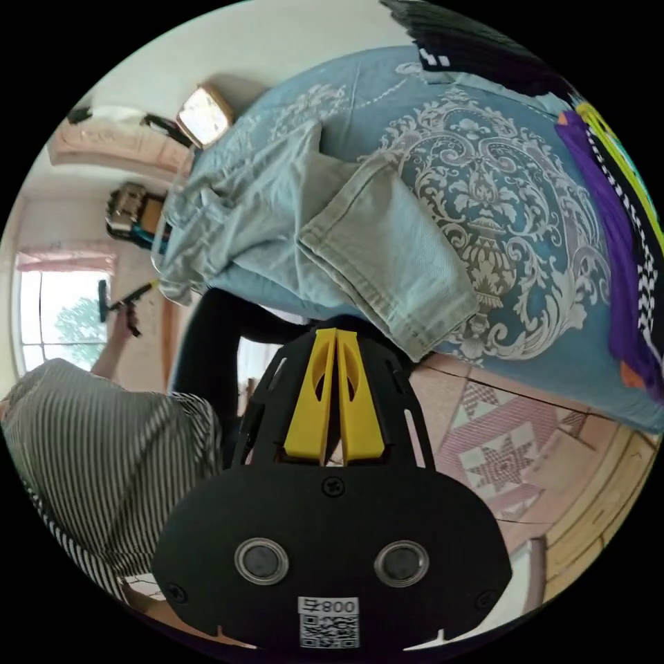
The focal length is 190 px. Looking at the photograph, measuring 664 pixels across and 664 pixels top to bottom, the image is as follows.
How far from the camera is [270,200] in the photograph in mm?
303

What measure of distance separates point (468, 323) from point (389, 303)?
0.285 ft

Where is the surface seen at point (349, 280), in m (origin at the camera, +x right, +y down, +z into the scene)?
(0.016, -0.066, 0.216)

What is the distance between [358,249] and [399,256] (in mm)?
49

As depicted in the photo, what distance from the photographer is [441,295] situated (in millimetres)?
173

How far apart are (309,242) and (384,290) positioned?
4.29 inches

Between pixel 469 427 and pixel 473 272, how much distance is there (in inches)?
25.99

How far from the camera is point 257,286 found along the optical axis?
13.41 inches

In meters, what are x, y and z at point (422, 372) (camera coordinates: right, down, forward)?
(0.324, 0.127, 0.671)

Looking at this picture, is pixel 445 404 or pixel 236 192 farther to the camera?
pixel 445 404

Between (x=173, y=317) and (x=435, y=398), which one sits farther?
(x=173, y=317)

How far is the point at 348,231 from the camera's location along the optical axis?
0.707 feet

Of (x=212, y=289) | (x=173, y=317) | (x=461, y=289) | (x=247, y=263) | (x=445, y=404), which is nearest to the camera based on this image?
(x=461, y=289)

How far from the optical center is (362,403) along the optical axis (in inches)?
2.97

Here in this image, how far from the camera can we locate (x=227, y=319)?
1.467ft

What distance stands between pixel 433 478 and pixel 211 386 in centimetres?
46.3

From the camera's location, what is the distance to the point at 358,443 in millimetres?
63

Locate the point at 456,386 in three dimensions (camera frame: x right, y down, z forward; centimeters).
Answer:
(42.9, 17.1, 60.1)

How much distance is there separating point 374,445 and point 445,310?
0.529 ft

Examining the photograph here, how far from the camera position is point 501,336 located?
0.153 metres

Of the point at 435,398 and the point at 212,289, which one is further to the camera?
the point at 435,398

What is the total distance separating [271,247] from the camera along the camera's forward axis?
0.968ft

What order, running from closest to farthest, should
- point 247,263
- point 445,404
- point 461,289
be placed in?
point 461,289, point 247,263, point 445,404
